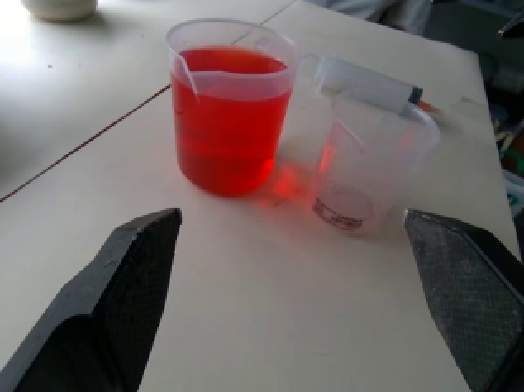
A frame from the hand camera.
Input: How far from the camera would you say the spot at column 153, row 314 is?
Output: 0.076 m.
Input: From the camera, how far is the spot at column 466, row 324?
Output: 0.071 m.
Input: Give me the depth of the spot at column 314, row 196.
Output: 0.256 m.
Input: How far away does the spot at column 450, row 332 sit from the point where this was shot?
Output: 0.077 m.
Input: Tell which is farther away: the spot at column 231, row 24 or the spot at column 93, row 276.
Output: The spot at column 231, row 24.
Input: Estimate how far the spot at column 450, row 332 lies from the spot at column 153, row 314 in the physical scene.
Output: 0.071 m.
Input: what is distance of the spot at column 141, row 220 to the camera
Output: 0.084 m.
